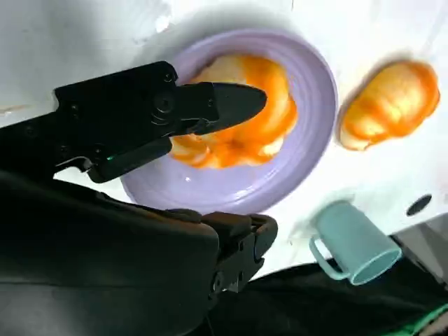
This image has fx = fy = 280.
Question: Tell me the distance from the viewpoint to the plate at (308, 157).
Answer: about 11.1 inches

Question: How far back from the lens is pixel (280, 76)?
Answer: about 7.3 inches

Question: So which is further, pixel (315, 316) or the bread at (245, 133)?
Answer: pixel (315, 316)

